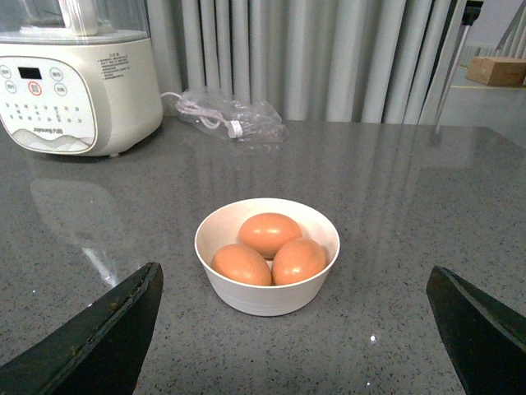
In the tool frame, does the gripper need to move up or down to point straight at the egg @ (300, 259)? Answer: Down
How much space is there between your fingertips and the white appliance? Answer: 44.7 centimetres
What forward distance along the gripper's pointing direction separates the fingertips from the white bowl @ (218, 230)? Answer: 16.8 centimetres
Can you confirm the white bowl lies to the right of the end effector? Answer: Nope
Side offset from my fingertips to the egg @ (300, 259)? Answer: Right 2.0 centimetres
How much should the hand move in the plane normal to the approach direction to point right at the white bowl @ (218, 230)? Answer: Left 4.9 centimetres, down 10.2 centimetres
